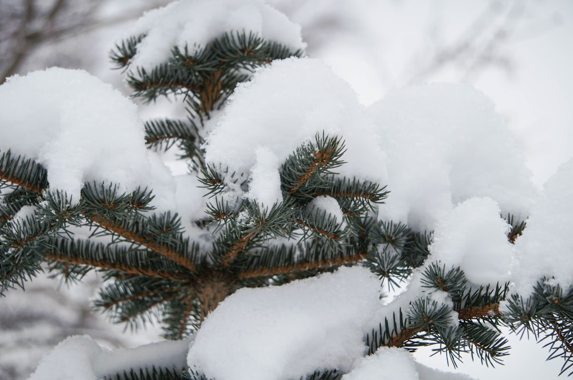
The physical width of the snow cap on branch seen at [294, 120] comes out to 13.0 cm.
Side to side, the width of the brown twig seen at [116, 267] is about 0.7 cm.
